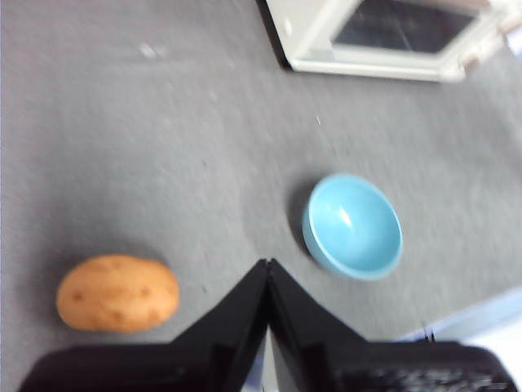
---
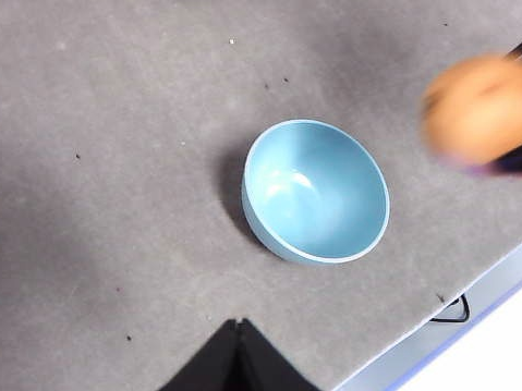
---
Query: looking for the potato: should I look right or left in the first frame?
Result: Left
